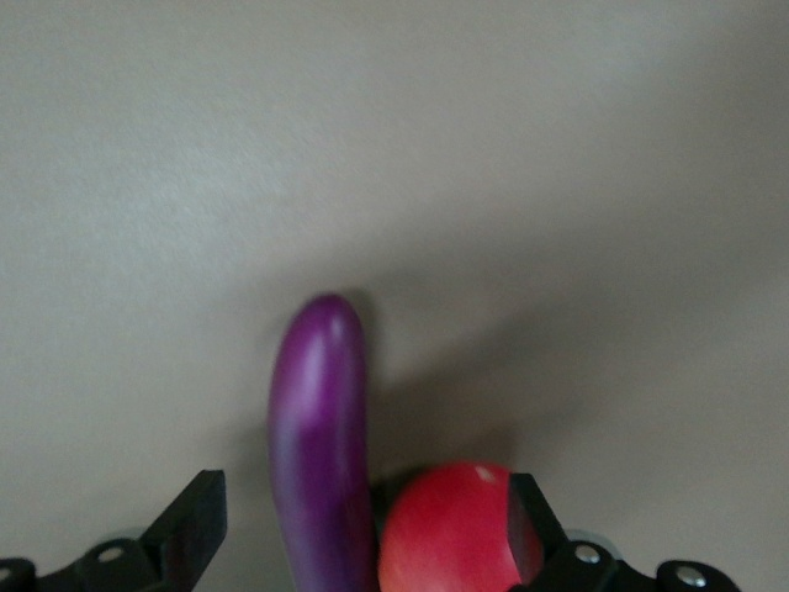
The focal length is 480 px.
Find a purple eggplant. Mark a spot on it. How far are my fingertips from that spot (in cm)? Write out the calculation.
Where the fingertips would meet: pixel (368, 482), depth: about 16.4 cm
Purple eggplant: pixel (316, 403), depth: about 18.2 cm
Forward = object depth - fingertip depth = 18.2 - 16.4 = 1.8 cm
Right of the fingertips: about -2.1 cm
Down from the fingertips: about -2.3 cm
Total distance = sqrt(forward^2 + right^2 + down^2) = sqrt(1.8^2 + (-2.1)^2 + (-2.3)^2) = 3.6 cm
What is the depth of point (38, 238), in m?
0.195
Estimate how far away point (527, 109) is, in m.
0.217
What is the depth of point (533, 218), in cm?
22.4
